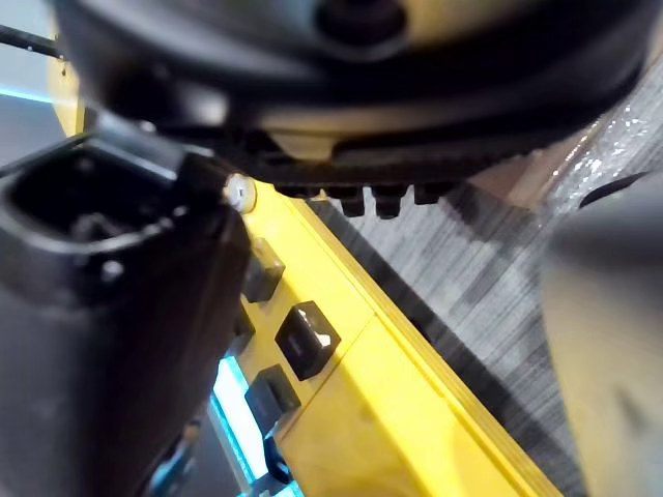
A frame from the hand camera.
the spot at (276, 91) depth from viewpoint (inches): 2
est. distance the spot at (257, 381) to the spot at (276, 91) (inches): 29
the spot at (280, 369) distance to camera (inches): 28
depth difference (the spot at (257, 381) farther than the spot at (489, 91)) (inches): 26
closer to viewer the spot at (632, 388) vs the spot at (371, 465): spot at (632, 388)
